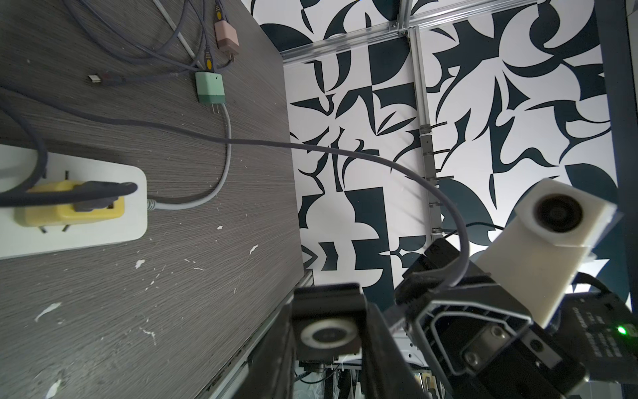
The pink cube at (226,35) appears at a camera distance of 42.7 cm.
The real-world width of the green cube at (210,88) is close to 4.3 cm.
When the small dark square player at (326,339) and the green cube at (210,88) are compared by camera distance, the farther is the green cube.
